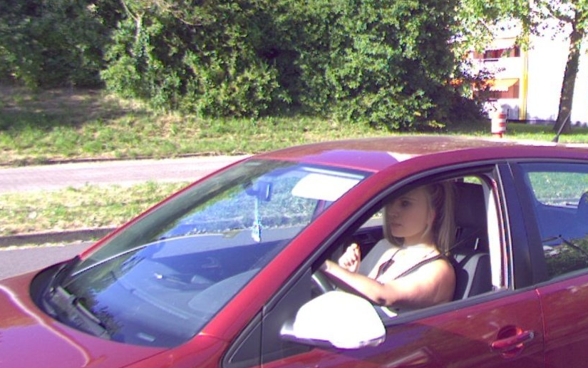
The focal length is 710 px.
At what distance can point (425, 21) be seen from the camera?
74.7 feet

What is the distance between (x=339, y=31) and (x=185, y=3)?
4.69 m

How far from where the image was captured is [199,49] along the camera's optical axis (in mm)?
20819

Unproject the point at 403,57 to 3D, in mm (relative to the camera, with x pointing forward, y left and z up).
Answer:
(22465, -3519, 3923)

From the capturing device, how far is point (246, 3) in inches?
872

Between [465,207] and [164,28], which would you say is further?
[164,28]

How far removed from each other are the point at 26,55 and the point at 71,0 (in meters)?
1.95

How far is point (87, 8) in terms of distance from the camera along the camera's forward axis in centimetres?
2084

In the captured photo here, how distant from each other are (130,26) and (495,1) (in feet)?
34.4

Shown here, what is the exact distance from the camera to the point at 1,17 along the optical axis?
20045mm

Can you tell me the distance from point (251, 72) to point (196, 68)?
183 centimetres

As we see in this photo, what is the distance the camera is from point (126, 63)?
64.6ft

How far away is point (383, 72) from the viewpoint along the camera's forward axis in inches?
866

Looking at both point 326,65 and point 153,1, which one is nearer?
point 153,1

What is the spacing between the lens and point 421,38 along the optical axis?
22.2 m

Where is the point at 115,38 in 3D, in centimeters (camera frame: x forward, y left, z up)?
(2021, 471, 383)

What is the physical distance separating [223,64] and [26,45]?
4.97 meters

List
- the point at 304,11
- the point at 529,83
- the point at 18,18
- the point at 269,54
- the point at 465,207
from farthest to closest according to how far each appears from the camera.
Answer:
the point at 529,83, the point at 269,54, the point at 304,11, the point at 18,18, the point at 465,207

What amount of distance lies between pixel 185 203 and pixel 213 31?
61.2 feet

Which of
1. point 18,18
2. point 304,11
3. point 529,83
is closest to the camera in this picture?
point 18,18

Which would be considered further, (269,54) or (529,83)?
(529,83)

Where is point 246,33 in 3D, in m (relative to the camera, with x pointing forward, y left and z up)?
(21.64, 1.39, 4.34)

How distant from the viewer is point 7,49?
1994cm
